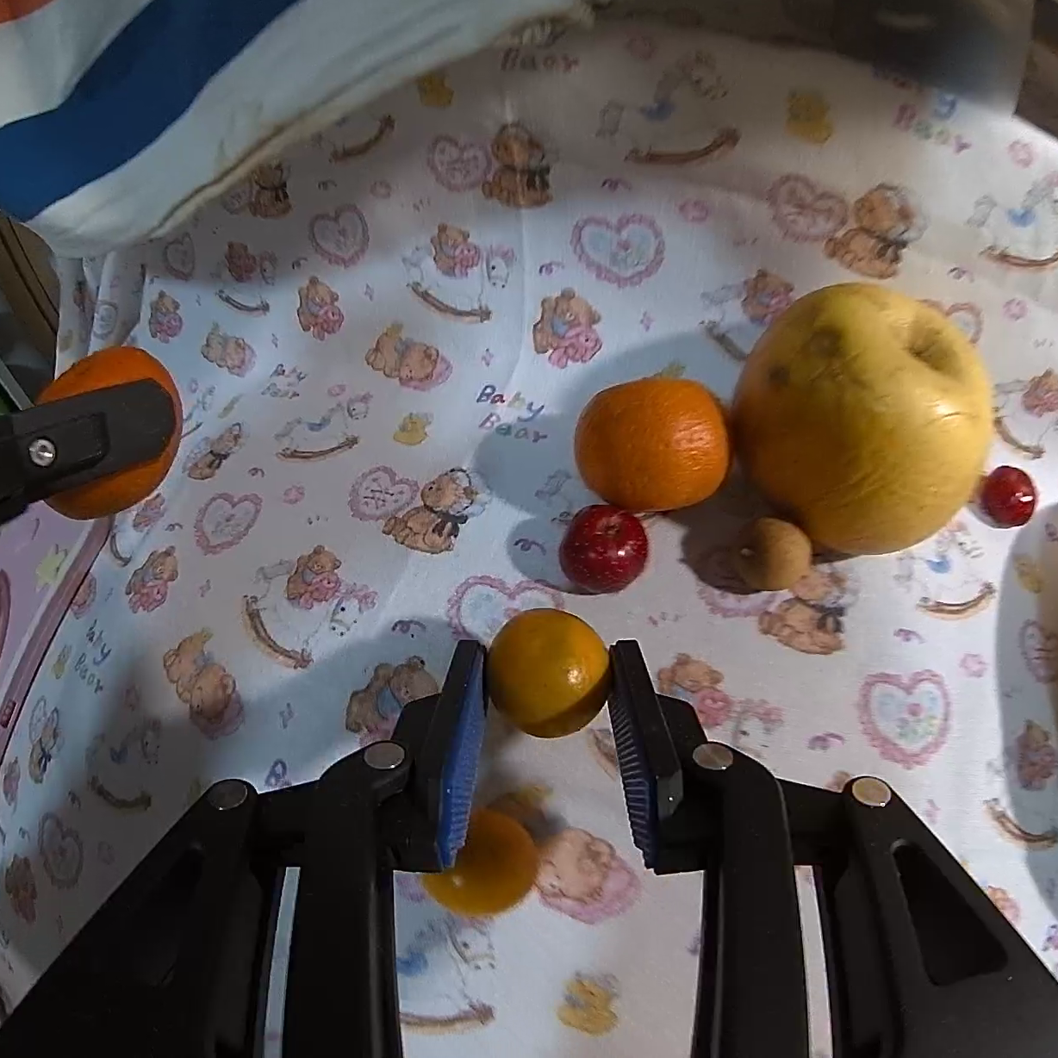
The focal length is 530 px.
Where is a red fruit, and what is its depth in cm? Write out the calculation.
Position in the image: (601, 554)
Endpoints: (565, 535), (646, 565)
Apparent size = √((646 - 565)² + (565 - 535)²) = 86 px
Real size ≈ 2.6 cm
Depth = focal length · real size / apparent size = 530 · 2.6 / 86 = 16.0 cm
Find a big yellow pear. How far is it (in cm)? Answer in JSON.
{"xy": [860, 418], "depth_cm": 11.8}
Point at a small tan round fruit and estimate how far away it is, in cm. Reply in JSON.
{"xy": [774, 550], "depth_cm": 14.4}
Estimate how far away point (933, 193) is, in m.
0.114
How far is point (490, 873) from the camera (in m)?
0.099
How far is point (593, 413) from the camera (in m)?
0.156
